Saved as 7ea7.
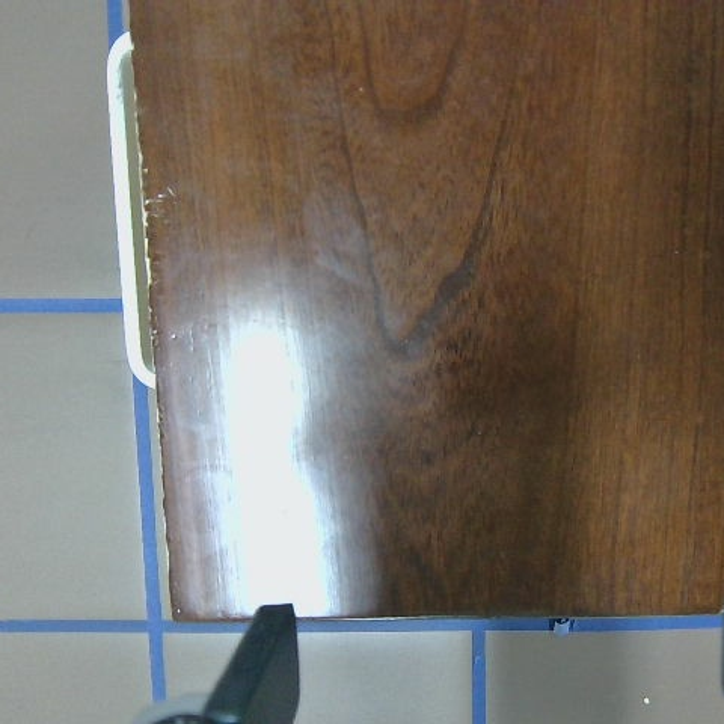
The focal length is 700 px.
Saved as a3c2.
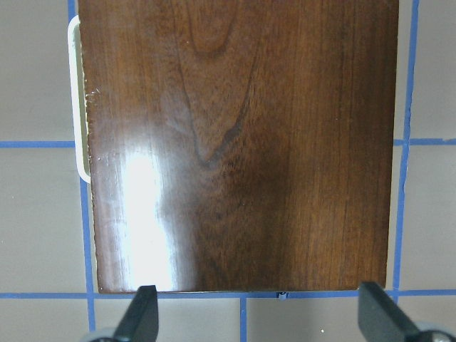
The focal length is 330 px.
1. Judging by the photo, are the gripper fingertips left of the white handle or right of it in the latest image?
right
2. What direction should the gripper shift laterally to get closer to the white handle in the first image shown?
left
